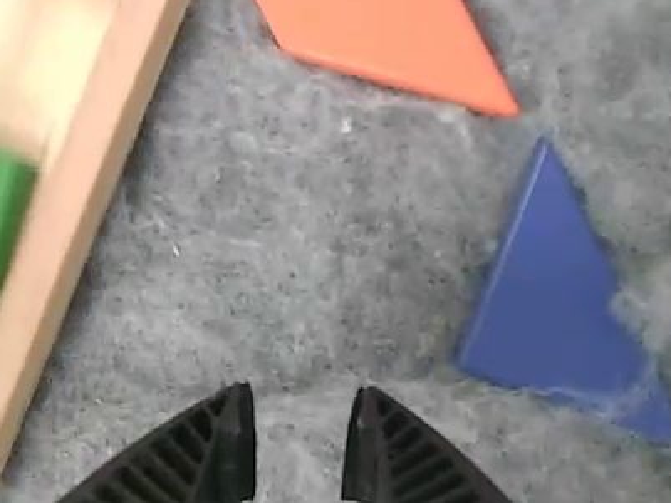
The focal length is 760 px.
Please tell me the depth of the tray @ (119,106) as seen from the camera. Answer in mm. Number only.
155
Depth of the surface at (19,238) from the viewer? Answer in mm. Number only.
161
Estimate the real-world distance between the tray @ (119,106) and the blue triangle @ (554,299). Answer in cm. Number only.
9.5
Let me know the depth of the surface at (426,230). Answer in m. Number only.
0.158
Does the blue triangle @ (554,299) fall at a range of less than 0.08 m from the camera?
no
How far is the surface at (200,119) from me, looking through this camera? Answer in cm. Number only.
16.1
